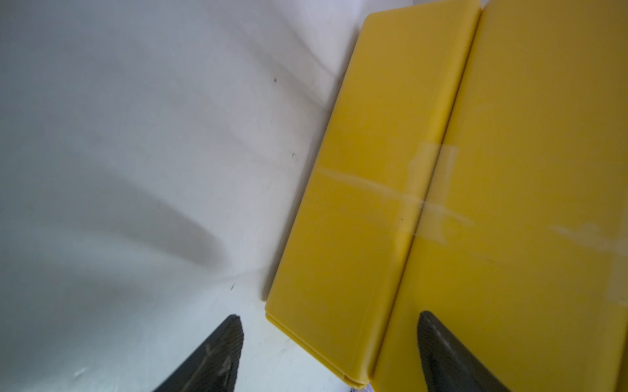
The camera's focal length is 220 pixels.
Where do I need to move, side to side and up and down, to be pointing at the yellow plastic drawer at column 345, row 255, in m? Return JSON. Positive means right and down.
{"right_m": 0.012, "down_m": -0.007}
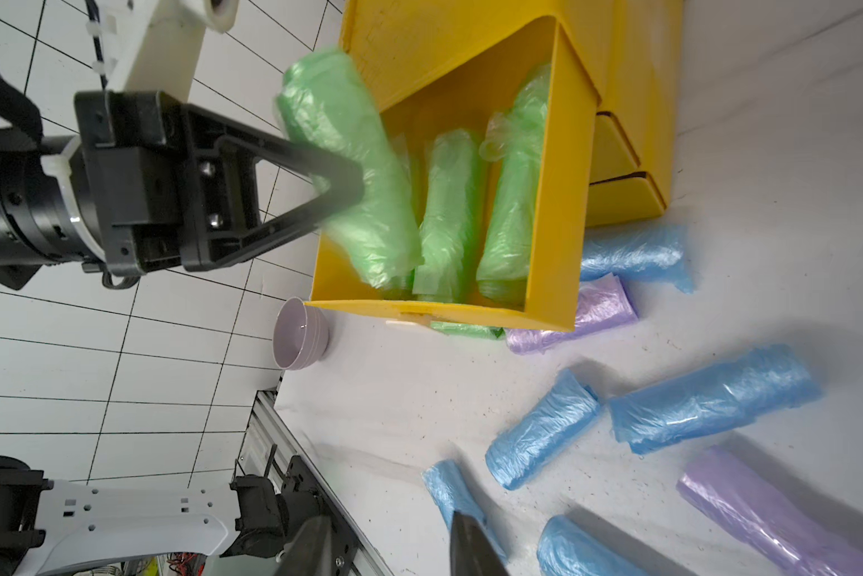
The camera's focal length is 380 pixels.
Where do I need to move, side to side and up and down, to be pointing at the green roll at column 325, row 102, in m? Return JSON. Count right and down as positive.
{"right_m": -0.030, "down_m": -0.096}
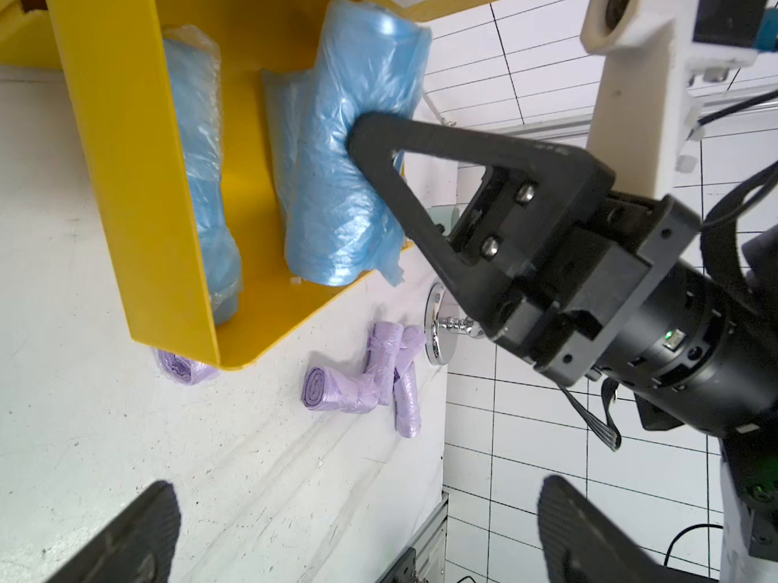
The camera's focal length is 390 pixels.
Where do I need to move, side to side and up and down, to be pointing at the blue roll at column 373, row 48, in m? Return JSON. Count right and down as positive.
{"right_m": 0.009, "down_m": -0.091}
